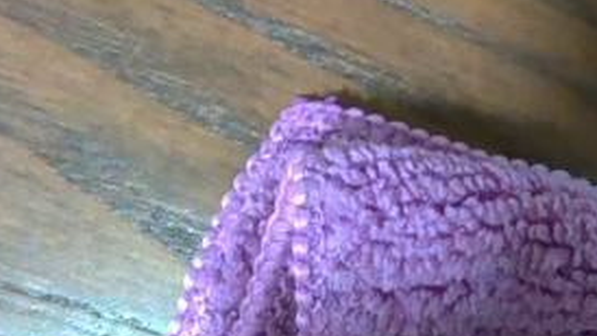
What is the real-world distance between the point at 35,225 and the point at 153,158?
18 millimetres

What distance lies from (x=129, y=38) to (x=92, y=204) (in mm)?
22

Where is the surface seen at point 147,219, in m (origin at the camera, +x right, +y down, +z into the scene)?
(-0.020, 0.007, 0.100)

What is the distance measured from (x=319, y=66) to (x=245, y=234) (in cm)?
2.5

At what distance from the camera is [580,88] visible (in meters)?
0.095

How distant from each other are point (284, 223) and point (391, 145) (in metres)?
0.018

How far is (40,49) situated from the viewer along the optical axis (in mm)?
103

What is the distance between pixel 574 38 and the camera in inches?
3.77

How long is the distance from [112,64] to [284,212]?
32 mm

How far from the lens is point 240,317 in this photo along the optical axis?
9.2cm

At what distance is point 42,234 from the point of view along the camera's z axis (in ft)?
0.334

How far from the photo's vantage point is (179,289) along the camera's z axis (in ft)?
0.326

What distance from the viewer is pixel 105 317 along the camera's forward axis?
10.0cm

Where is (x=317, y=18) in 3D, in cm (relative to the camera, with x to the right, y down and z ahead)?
(0.3, -2.0, 10.0)

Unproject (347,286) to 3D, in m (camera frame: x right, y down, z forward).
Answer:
(0.006, 0.015, 0.087)

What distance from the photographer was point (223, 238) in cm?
9.6

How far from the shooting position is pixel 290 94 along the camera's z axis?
0.326ft

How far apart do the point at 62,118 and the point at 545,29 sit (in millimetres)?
66
